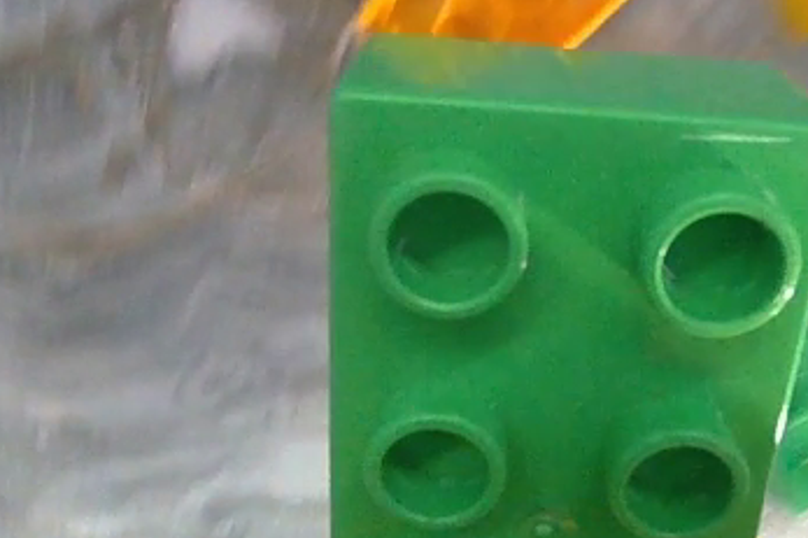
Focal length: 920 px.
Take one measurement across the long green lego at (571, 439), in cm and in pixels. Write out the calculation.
Actual size ≈ 2.9 cm
Opposite edges: (331, 420), (772, 455)
Size in pixels = √((772 - 331)² + (455 - 420)²) = 442 px
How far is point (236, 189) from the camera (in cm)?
18.5
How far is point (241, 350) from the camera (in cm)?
18.6
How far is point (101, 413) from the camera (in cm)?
18.1
